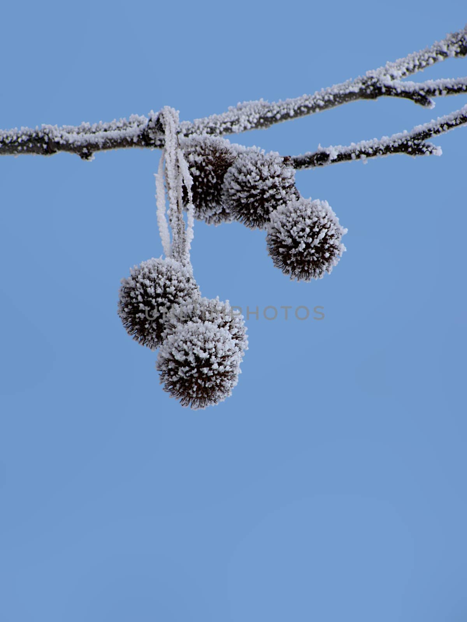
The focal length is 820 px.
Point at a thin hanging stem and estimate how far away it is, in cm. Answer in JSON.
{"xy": [177, 188], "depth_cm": 29.4}
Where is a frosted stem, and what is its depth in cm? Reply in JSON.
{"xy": [162, 208], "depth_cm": 29.5}
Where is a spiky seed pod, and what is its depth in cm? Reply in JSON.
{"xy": [153, 298], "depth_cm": 28.8}
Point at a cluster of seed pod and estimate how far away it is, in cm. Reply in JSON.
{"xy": [180, 303], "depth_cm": 28.9}
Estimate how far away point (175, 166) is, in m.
0.295
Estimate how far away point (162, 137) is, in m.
0.298
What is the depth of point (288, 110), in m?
0.308
